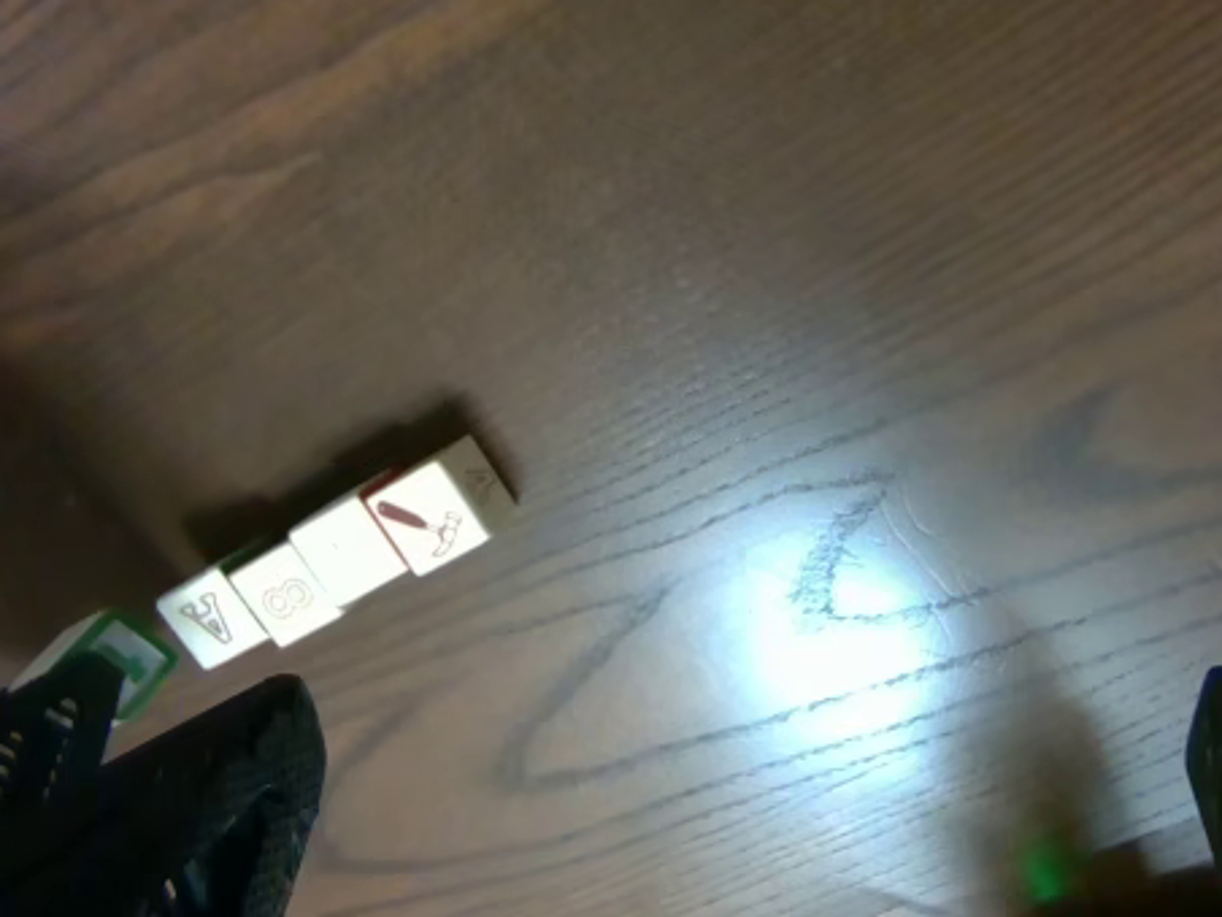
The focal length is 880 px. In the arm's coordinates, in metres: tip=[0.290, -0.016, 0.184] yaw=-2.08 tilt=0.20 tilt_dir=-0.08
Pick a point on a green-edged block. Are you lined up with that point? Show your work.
Green-edged block: at (106, 634)
Where the gripper would land: (794, 388)
Gap right in the picture ≈ -0.227 m
Gap up in the picture ≈ -0.081 m
Picture right, in the arm's axes = (cos(yaw), sin(yaw)) = (cos(-2.08), sin(-2.08)) = (-0.487, -0.873)
Picture up, in the arm's axes = (-sin(yaw), cos(yaw)) = (0.873, -0.487)
Move = gap right × picture right + gap up × picture up = -0.227 × (-0.487, -0.873) + (-0.081) × (0.873, -0.487) = (0.040, 0.238) m
Target = tip + move = (0.290, -0.016) + (0.040, 0.238) = (0.330, 0.222) m
Distance to move = √(0.040² + 0.238²) = 0.241 m
Lined up (within 0.02 m)? 0.241 ≥ 0.02, so no
